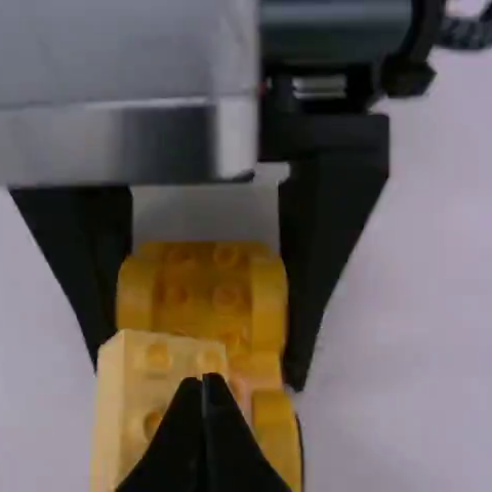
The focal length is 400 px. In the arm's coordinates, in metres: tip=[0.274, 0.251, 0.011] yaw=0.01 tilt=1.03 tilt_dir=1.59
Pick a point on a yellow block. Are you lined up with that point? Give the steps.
Yellow block: pixel (144, 366)
Spot straight below the gripper: (208, 433)
Gap right in the image ~ -0.016 m
Gap up in the image ~ 0.008 m
Image right, in the arm's axes = (cos(yaw), sin(yaw)) = (cos(0.01), sin(0.01)) = (1.000, 0.010)
Image up, in the arm's axes = (-sin(yaw), cos(yaw)) = (-0.010, 1.000)
Move = gap right * image right + gap up * image up = -0.016 * (1.000, 0.010) + 0.008 * (-0.010, 1.000) = (-0.016, 0.008) m
Goal = tip + move = (0.274, 0.251) + (-0.016, 0.008) = (0.258, 0.259) m
Distance to move = sqrt((-0.016)**2 + 0.008**2) = 0.018 m
Lined up (within 0.02 m)? 0.018 < 0.02, so yes
